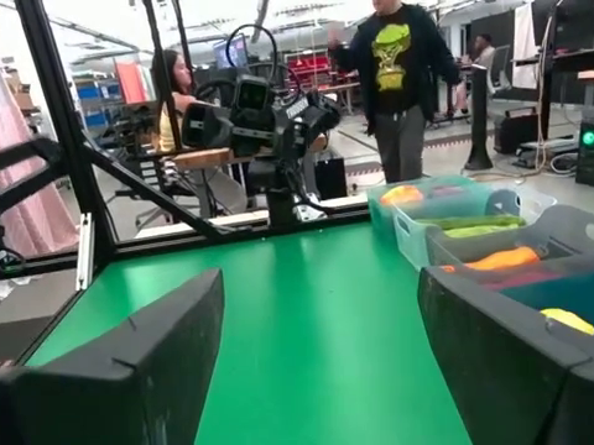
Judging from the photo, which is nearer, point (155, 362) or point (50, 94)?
point (155, 362)

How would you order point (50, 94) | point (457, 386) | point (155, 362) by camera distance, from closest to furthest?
point (155, 362) < point (457, 386) < point (50, 94)

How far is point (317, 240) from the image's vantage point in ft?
2.500

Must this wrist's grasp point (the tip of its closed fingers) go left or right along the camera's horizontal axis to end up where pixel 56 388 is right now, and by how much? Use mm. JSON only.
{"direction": "left", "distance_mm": 30}

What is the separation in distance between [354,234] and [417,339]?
33.9 centimetres

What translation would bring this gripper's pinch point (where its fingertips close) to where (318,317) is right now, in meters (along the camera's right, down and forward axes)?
(0.022, 0.103, 0.406)

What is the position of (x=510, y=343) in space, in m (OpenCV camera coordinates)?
(0.037, 0.021, 0.071)

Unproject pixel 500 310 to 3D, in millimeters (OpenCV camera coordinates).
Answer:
(39, 17, 79)

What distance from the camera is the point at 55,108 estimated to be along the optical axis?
0.698m

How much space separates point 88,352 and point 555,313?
427mm

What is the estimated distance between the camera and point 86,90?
4037 millimetres

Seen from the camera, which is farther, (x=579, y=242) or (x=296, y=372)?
(x=579, y=242)

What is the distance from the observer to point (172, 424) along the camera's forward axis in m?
0.071

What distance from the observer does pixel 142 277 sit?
713mm

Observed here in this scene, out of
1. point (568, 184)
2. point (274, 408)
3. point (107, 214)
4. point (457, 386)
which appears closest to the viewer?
point (457, 386)

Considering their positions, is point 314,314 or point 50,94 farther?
point 50,94

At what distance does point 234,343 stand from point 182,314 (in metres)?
0.435

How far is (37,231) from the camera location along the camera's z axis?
341.9cm

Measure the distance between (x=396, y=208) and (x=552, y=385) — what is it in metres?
0.589

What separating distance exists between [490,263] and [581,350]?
0.499m

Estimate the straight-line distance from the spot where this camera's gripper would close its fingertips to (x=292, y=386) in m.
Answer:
0.330

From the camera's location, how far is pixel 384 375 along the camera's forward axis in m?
0.403

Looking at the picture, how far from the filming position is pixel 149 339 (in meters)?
0.066

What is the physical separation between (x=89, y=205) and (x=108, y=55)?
4028 mm

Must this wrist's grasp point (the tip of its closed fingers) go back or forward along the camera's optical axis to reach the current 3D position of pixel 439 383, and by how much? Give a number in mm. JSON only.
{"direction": "forward", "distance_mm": 274}

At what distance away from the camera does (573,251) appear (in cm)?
53.2

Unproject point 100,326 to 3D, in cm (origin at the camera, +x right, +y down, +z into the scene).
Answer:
(-28.4, 15.2, 56.6)
